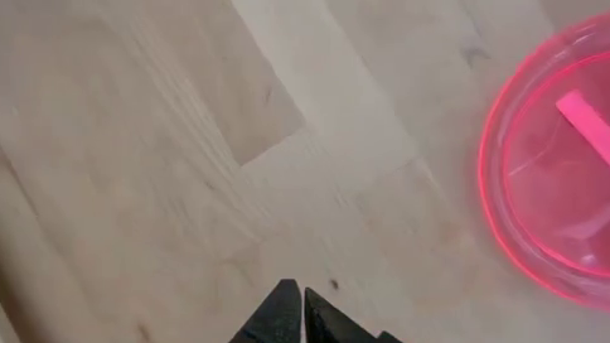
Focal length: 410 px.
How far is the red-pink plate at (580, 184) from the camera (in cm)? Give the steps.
Actual size ≈ 14.4 cm
Edge pixels: (566, 30), (566, 296)
Size in pixels = 296 - 30 = 266 px
Distance from the camera = focal length × actual size / size in pixels = 410 × 14.4 / 266 = 22.2 cm
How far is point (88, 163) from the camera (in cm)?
27.4
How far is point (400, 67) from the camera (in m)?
0.235
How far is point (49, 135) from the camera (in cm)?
27.8
